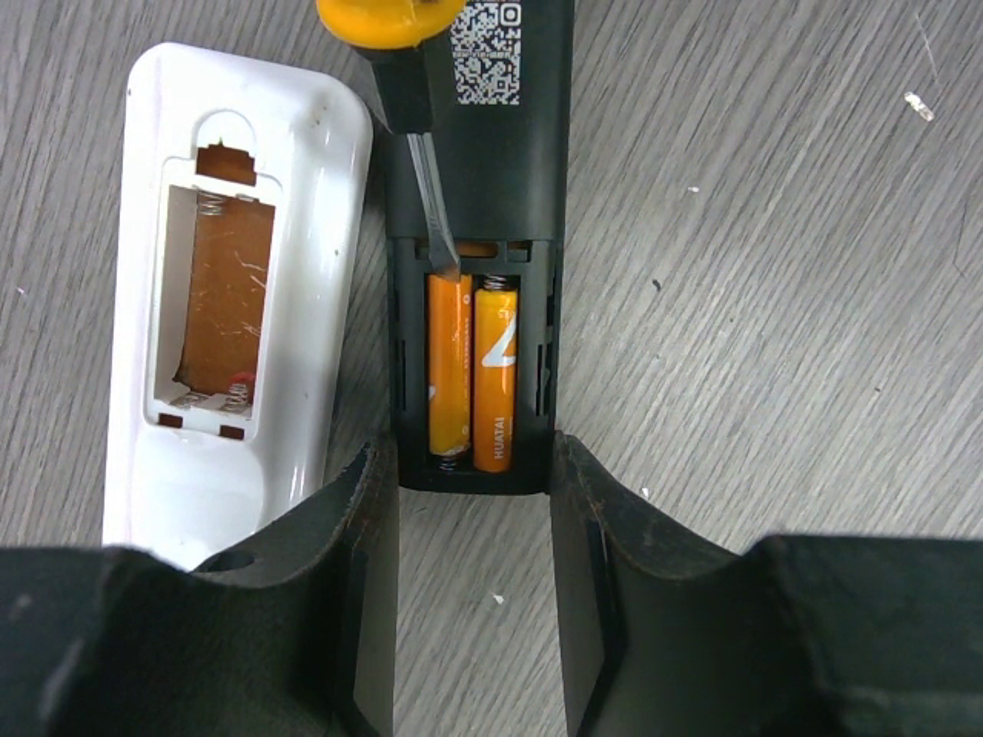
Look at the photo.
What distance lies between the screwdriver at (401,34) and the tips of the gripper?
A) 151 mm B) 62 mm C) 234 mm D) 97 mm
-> D)
